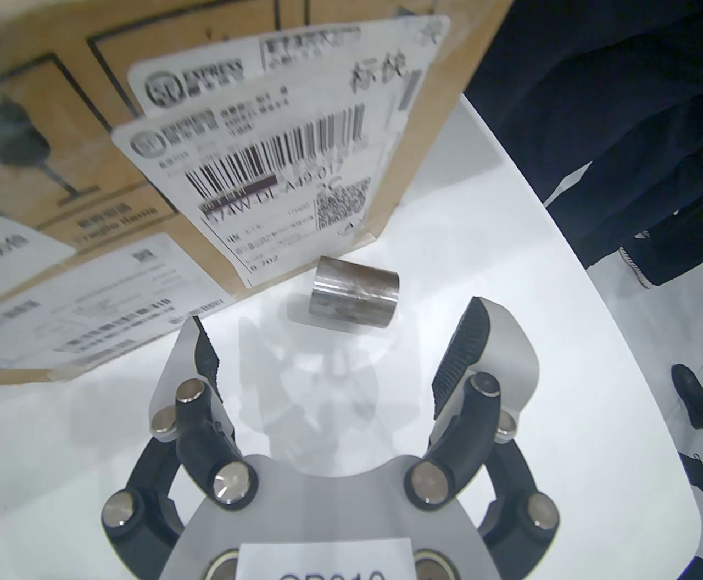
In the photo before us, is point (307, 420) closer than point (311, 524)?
No

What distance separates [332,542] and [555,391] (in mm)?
200

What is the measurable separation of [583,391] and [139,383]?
0.979 feet

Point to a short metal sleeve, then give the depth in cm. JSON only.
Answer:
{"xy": [355, 299], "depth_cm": 14.9}

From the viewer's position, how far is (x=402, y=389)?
0.170 metres

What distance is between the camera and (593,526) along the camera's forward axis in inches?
6.32

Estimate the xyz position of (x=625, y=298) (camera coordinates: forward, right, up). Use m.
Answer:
(0.917, 1.039, -0.036)

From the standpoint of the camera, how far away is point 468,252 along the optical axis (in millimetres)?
196

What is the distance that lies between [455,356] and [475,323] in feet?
0.046

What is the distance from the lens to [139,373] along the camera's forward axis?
0.520 feet

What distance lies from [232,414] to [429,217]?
0.623 feet

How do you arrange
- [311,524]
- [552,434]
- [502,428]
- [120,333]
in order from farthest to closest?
[552,434] > [120,333] > [502,428] > [311,524]

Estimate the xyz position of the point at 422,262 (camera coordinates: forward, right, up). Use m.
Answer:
(0.191, 0.055, 0.018)

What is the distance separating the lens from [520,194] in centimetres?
21.3

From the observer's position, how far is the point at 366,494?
0.056 m

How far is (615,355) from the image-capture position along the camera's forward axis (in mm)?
189

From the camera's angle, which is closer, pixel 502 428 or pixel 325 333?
pixel 502 428

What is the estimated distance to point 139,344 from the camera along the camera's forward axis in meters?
0.156
